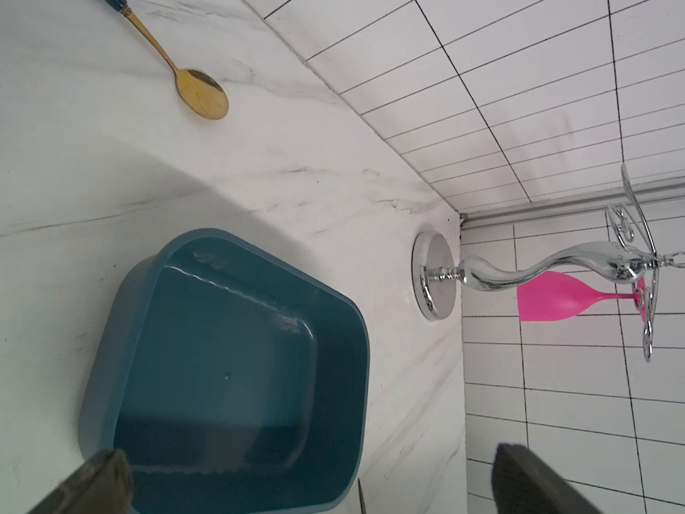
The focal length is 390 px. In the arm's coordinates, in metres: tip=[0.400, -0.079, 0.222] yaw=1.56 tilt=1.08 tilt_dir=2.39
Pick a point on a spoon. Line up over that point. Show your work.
Spoon: pixel (201, 92)
Where the gripper would land: (10, 395)
Offset right in the image ≈ 0.105 m
Offset up in the image ≈ 0.228 m
Image right, in the arm's axes = (cos(yaw), sin(yaw)) = (cos(1.56), sin(1.56)) = (0.011, 1.000)
Image up, in the arm's axes = (-sin(yaw), cos(yaw)) = (-1.000, 0.011)
Move = offset right × image right + offset up × image up = 0.105 × (0.011, 1.000) + 0.228 × (-1.000, 0.011) = (-0.227, 0.108) m
New position = tip + move = (0.400, -0.079) + (-0.227, 0.108) = (0.173, 0.029) m
Distance to move = √((-0.227)² + 0.108²) = 0.251 m
Lined up before moving (within 0.02 m)? 0.251 ≥ 0.02, so no
